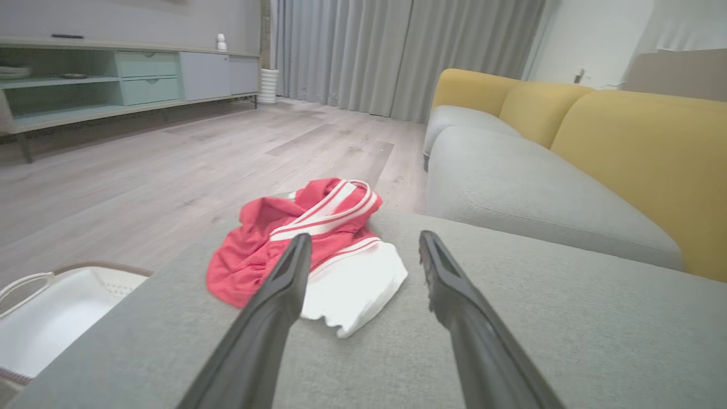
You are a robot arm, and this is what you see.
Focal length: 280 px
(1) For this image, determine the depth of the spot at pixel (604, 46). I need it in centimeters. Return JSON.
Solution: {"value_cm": 169.3}
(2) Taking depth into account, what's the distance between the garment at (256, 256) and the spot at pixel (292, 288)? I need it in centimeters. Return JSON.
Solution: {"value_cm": 21.7}
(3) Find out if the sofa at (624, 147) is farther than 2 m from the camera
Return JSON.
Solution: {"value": false}
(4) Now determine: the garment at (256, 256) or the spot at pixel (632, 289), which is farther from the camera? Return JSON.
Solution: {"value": "spot at pixel (632, 289)"}
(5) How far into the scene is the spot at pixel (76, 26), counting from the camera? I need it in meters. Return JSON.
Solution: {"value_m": 1.455}
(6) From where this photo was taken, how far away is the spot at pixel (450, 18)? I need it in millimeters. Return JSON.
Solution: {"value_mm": 3110}
